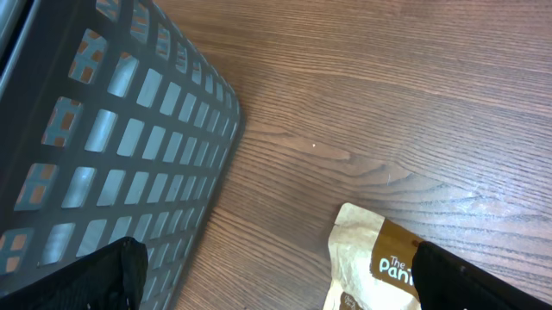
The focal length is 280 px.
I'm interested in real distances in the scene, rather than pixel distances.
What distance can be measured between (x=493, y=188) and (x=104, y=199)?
33.8 centimetres

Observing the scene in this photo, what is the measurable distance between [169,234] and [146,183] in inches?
3.18

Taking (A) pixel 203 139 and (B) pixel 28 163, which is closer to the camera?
(B) pixel 28 163

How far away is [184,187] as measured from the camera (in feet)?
0.882

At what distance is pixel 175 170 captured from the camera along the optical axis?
0.246 metres

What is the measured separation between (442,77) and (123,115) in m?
0.309

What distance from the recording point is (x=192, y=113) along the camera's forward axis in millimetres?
241

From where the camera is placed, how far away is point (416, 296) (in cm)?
23.4

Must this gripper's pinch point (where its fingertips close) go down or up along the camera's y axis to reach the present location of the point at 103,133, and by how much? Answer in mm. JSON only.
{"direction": "up", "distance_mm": 47}

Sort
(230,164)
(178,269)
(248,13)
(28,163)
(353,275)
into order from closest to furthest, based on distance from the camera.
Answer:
1. (28,163)
2. (353,275)
3. (178,269)
4. (230,164)
5. (248,13)

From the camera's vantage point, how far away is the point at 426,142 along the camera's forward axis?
297mm

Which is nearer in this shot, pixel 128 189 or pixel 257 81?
pixel 128 189

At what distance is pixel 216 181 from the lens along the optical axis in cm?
33.4

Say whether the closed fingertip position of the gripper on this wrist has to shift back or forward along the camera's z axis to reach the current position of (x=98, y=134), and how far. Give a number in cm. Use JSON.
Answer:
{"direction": "forward", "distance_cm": 6.7}

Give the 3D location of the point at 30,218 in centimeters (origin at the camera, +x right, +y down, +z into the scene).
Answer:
(-12.6, 3.2, 14.2)

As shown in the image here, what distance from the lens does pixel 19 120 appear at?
12.2 cm

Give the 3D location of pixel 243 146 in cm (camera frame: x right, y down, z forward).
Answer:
(-4.4, -1.2, 36.9)

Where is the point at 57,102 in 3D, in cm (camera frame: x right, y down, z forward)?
(-10.7, -2.6, 13.4)

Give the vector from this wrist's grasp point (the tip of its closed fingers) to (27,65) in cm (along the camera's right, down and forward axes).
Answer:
(-10.5, -7.2, 2.3)

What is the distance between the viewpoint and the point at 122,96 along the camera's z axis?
0.554ft

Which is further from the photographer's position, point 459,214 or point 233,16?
point 233,16

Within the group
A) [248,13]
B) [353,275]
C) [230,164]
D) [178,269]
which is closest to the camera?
[353,275]

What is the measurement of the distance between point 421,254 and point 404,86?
10.46 inches

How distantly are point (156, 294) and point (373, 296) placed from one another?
0.218 metres

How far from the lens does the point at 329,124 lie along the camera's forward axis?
0.335m

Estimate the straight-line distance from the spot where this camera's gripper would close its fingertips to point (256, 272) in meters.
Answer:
0.268

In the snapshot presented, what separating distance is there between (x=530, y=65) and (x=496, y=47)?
1.38 inches
